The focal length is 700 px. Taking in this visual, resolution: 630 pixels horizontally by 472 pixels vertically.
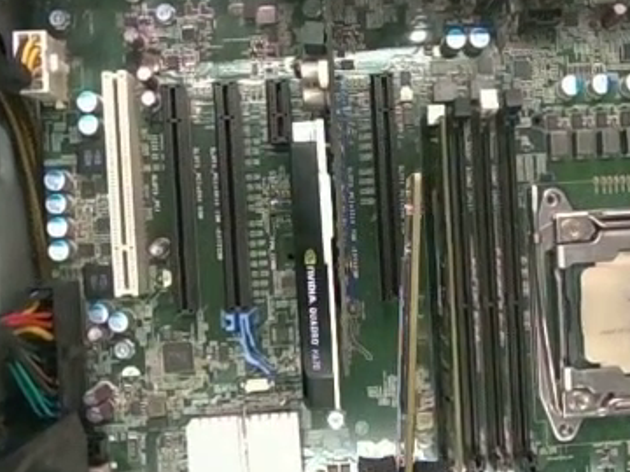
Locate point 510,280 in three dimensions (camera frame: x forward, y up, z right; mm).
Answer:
(275, -18, 78)

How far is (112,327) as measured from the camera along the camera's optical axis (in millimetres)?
273

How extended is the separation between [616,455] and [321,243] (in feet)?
0.544

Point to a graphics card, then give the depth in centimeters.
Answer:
(312, 268), 20.9 centimeters

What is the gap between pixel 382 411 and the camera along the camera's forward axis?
281 mm

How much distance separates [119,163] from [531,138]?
162 millimetres

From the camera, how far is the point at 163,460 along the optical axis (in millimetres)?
283

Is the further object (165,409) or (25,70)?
(165,409)

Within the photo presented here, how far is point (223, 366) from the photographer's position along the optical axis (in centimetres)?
28.1

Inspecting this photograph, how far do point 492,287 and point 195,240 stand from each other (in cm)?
12.0

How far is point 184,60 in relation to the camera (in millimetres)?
279

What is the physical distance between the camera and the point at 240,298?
27.6 cm

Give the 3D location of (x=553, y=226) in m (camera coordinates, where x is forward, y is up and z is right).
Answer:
(0.275, 0.004, 0.097)

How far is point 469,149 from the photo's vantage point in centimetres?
27.5

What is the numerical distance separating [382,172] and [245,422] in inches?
4.37

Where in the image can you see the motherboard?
(625, 93)

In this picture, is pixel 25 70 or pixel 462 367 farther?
pixel 462 367

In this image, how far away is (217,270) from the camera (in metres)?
0.279
